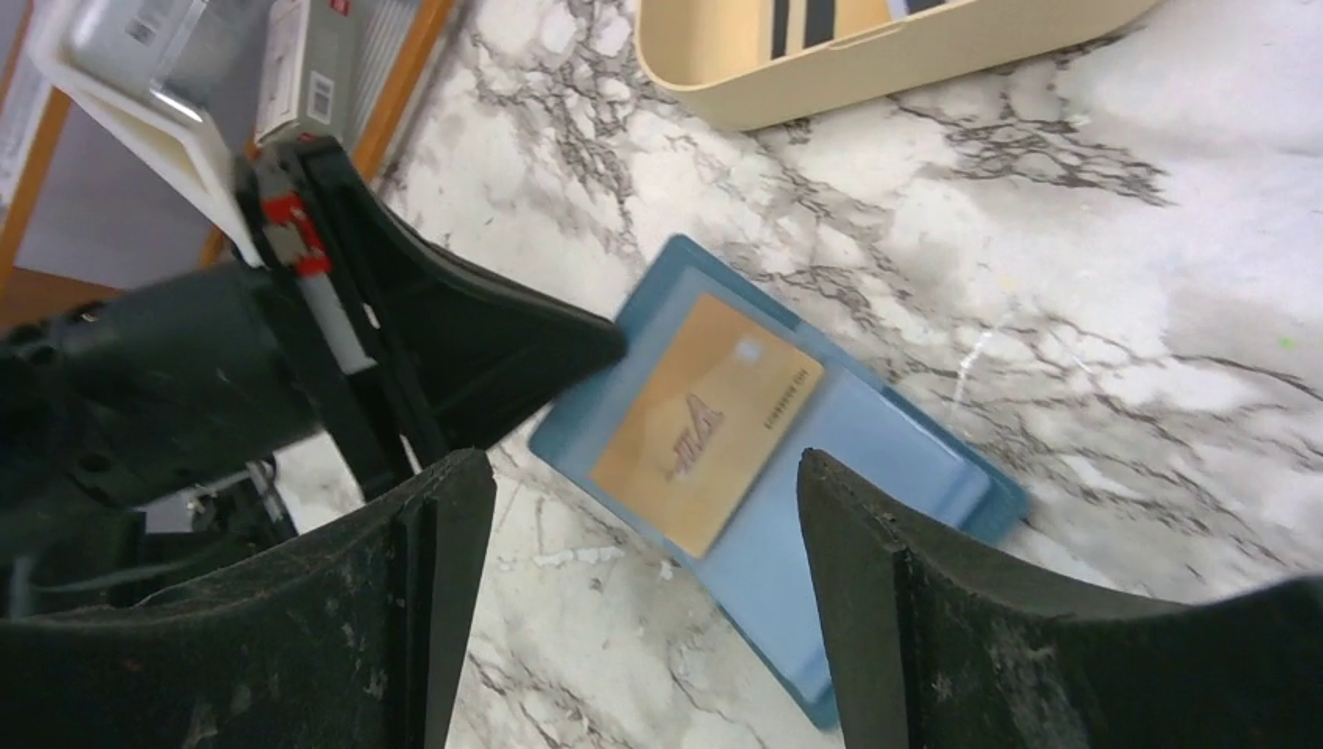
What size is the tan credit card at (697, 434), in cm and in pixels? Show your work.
Physical size ≈ 8.1 cm
Opposite edges: (644, 517), (765, 329)
Apparent size = √((765 - 644)² + (517 - 329)²) = 224 px
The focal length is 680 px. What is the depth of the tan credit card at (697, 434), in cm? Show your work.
Distance = focal length · physical size / apparent size = 680 · 8.1 / 224 = 24.6 cm
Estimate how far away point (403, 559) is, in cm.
10.0
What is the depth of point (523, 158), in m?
0.369
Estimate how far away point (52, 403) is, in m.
0.160
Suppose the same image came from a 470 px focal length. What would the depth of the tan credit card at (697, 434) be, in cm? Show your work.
Distance = focal length · physical size / apparent size = 470 · 8.1 / 224 = 17.0 cm
